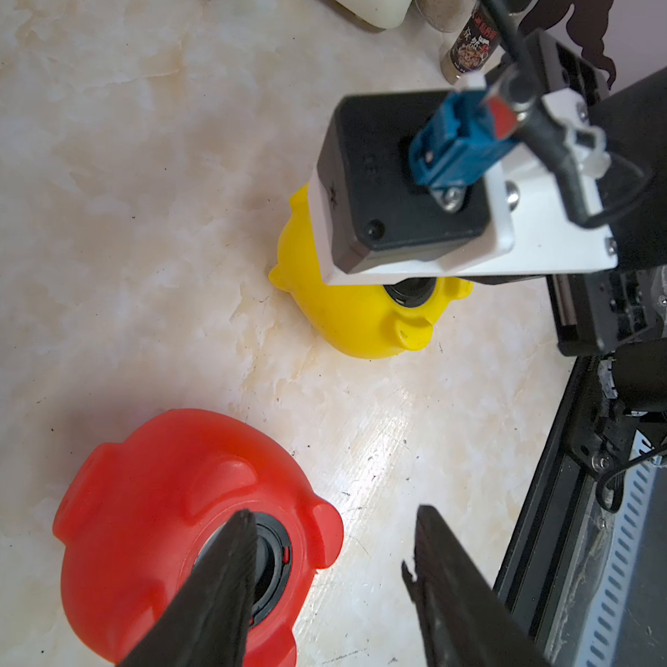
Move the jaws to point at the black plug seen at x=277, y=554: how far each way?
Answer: Left: 2.3 centimeters, down: 7.3 centimeters.
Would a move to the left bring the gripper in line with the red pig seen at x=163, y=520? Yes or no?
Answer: Yes.
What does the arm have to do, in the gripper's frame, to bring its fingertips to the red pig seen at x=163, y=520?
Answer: Left: 6.4 centimeters, down: 4.1 centimeters, forward: 3.3 centimeters.
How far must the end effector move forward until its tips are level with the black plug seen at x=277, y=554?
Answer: 4.1 centimeters.
